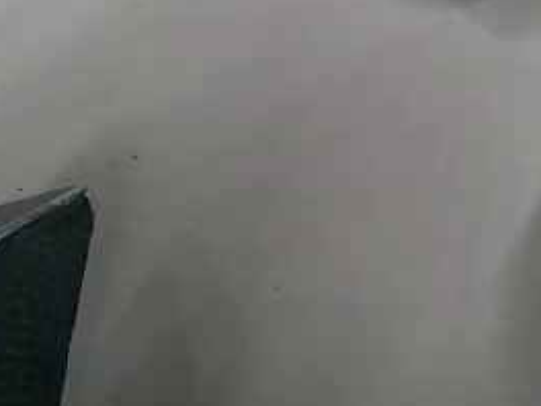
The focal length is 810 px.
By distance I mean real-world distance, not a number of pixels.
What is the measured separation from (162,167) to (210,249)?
1.9 cm

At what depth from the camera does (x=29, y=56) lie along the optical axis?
15.2cm

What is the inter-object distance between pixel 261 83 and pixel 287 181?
2.4cm

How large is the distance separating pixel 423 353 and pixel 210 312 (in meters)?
0.029

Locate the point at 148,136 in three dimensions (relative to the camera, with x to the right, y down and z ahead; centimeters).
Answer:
(-2.1, -1.1, 13.7)

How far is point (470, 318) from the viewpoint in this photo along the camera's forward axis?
0.112m

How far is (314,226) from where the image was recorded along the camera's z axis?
12.3 centimetres

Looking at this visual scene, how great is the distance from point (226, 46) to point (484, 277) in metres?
0.066

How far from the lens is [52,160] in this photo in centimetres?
13.4

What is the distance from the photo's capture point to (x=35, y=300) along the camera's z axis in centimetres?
8.3

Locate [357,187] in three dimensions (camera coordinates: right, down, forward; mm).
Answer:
(14, -3, 127)

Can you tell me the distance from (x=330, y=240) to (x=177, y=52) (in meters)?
0.052

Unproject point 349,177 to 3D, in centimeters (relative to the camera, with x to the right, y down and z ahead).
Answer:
(1.3, -0.4, 12.9)

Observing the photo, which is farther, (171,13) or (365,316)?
(171,13)

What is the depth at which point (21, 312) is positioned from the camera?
0.262ft

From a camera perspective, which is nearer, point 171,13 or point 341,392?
point 341,392

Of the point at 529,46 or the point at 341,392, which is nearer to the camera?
the point at 341,392

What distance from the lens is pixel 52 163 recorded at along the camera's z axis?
0.440ft

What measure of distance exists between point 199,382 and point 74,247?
28 millimetres

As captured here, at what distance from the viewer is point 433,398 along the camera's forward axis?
106 mm

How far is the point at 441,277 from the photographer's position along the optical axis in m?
0.116
